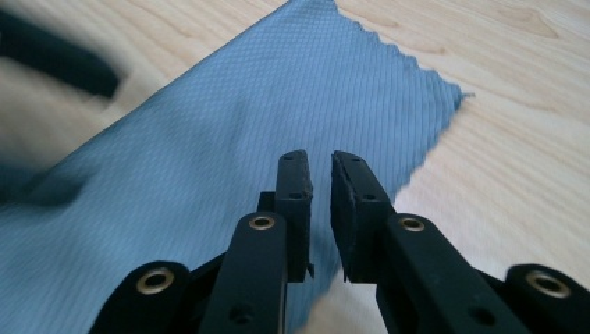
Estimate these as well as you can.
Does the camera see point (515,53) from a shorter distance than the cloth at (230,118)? no
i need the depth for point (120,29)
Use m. Maybe 0.182 m.
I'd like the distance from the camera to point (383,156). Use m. The depth is 0.144 m.
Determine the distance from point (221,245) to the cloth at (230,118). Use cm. Roughly 6.3 cm.
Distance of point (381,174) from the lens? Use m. Its depth is about 0.139 m.
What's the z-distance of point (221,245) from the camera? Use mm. 121 mm, roughly.
